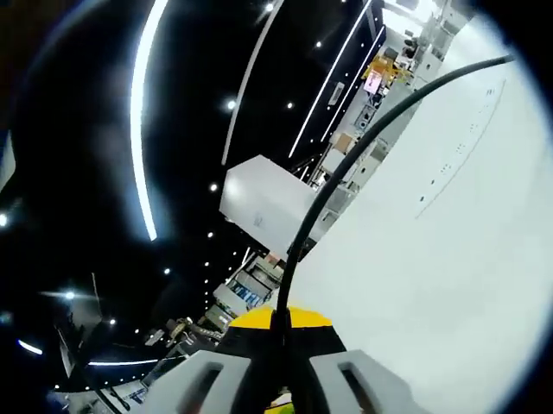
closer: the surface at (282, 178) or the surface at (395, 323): the surface at (395, 323)
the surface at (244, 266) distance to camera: 4.91 meters
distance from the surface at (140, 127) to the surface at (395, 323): 1.92 meters
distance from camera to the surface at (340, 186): 2.12 meters
